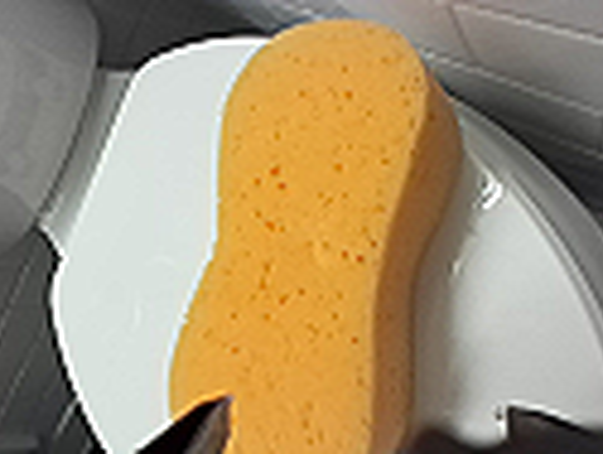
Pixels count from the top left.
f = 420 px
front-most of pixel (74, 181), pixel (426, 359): pixel (426, 359)
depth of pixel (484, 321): 7.9 inches
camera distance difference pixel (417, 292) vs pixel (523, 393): 1.1 inches
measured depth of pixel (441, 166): 7.9 inches
